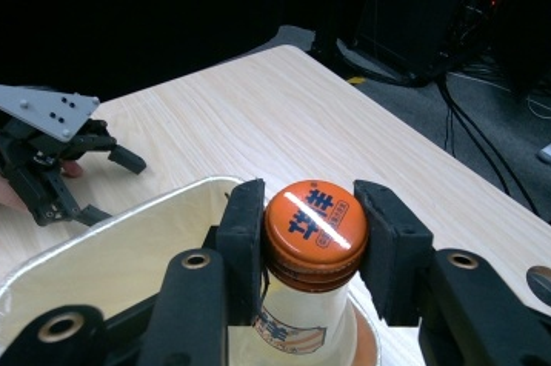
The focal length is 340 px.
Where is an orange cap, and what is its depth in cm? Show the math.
Position in the image: (314, 219)
Opposite edges: (316, 180), (316, 291)
Apparent size = 291 − 180 = 111 px
Real size ≈ 3.0 cm
Distance from the camera = focal length × real size / apparent size = 340 × 3.0 / 111 = 9.2 cm
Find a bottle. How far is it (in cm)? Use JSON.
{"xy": [300, 336], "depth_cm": 9.7}
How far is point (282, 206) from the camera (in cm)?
8.8
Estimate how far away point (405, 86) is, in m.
1.687
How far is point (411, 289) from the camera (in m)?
0.077
